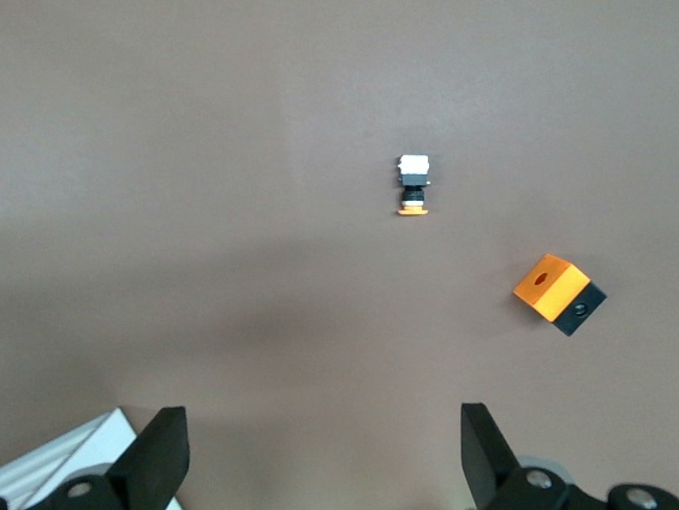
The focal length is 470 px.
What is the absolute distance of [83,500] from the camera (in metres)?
0.103

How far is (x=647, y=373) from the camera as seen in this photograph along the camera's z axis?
65.9 cm

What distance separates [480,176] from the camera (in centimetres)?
61.2

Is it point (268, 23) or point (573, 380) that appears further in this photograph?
point (573, 380)

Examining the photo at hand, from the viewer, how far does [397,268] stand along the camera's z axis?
63.8cm

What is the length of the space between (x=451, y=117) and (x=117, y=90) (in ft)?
1.427

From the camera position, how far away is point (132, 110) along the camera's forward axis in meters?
0.607

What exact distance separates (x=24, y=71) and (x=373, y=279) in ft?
1.730

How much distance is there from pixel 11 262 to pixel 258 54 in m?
0.442

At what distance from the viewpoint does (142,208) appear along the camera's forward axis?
2.069ft

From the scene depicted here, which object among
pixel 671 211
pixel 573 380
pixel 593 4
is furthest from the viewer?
pixel 573 380

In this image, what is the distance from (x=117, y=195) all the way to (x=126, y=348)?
0.706ft

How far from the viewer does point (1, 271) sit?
0.651 m

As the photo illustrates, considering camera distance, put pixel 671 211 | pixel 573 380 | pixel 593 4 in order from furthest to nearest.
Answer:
pixel 573 380 > pixel 671 211 > pixel 593 4

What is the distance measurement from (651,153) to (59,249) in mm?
812

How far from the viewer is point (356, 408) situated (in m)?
0.678

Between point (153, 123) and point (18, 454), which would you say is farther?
point (18, 454)

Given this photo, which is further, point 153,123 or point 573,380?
point 573,380

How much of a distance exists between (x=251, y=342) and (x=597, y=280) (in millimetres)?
492

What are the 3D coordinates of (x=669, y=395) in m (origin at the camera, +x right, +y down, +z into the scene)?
(0.484, 0.205, 0.664)

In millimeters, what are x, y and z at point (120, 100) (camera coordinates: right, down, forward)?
(-284, -201, 605)

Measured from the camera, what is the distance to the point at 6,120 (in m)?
0.613

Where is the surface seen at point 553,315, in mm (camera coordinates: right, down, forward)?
(267, 76, 572)
